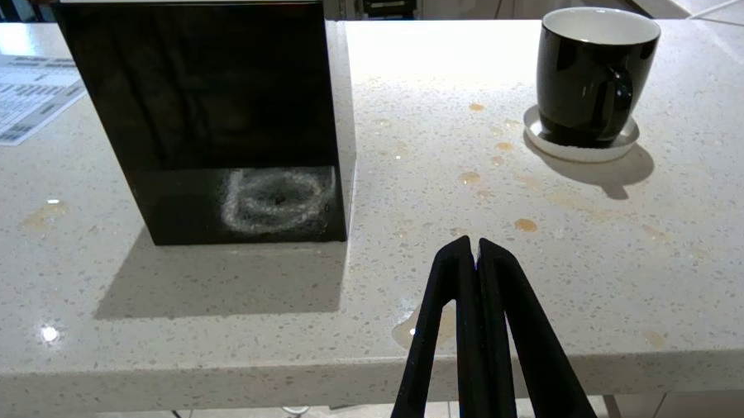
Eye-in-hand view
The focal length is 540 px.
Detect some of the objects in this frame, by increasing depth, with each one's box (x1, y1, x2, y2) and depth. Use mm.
1. black mug: [537, 7, 661, 145]; 412 mm
2. white saucer: [524, 105, 639, 163]; 493 mm

